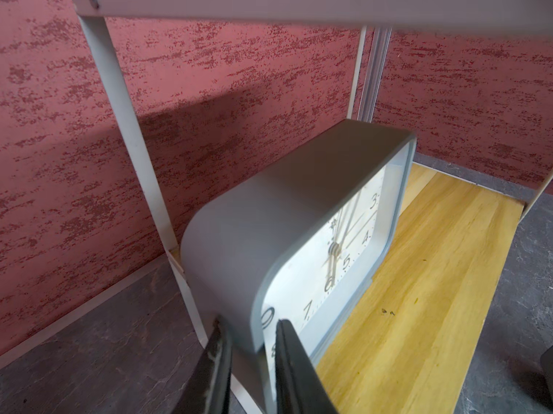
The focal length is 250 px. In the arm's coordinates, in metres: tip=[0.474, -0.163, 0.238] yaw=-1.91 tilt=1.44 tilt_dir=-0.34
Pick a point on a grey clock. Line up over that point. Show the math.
Grey clock: pixel (284, 210)
Where the gripper would land: (253, 332)
Error right in the picture ≈ 0.014 m
Error up in the picture ≈ 0.024 m
Picture right, in the arm's axes = (cos(yaw), sin(yaw)) = (cos(-1.91), sin(-1.91)) = (-0.333, -0.943)
Picture up, in the arm's axes = (-sin(yaw), cos(yaw)) = (0.943, -0.333)
Move = error right · picture right + error up · picture up = 0.014 · (-0.333, -0.943) + 0.024 · (0.943, -0.333) = (0.018, -0.021) m
Goal = tip + move = (0.474, -0.163) + (0.018, -0.021) = (0.492, -0.184) m
Distance to move = √(0.018² + (-0.021)²) = 0.028 m
Lined up to begin with (within 0.02 m)? 0.028 ≥ 0.02, so no
